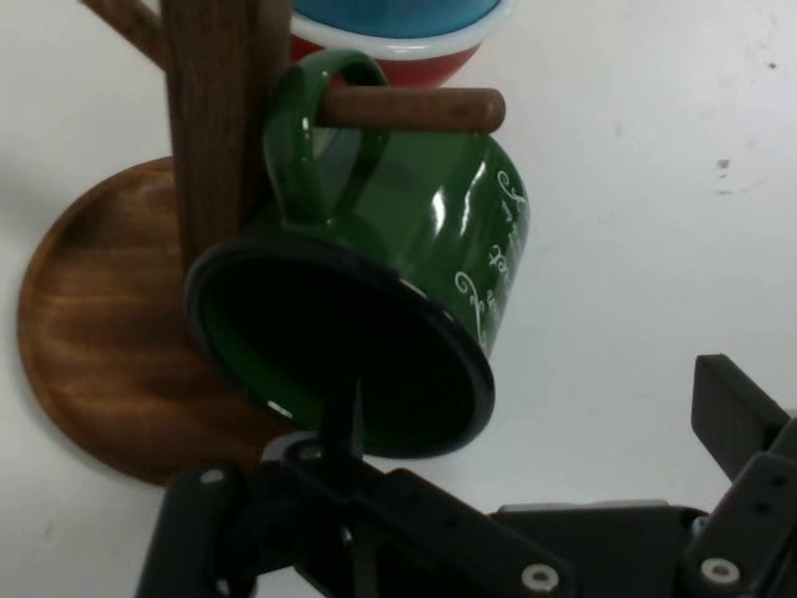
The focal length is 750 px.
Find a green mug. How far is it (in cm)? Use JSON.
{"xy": [371, 274], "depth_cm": 18.5}
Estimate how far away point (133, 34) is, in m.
0.198
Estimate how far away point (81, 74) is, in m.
0.349
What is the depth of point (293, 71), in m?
0.195
